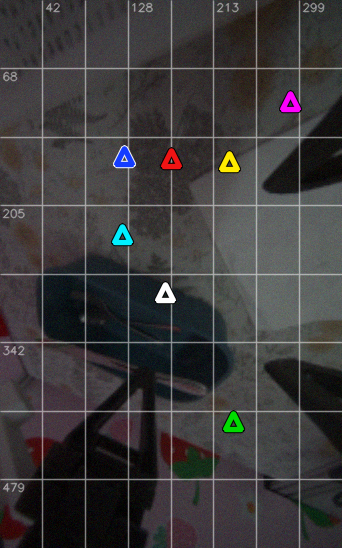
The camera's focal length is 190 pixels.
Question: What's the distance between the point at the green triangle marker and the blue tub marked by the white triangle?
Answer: ~34.4 cm

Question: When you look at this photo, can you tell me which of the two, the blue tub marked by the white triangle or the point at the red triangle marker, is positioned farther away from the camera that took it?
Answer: I'd go with the blue tub marked by the white triangle.

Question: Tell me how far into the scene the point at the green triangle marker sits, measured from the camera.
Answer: It's roughly 39.5 cm from the lens.

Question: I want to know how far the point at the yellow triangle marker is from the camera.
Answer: About 17.3 cm.

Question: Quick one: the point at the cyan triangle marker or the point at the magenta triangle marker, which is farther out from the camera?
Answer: Farther: the point at the cyan triangle marker

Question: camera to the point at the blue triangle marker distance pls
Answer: 19.5 cm from the camera.

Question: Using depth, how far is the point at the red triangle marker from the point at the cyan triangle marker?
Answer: 10.1 cm or so.

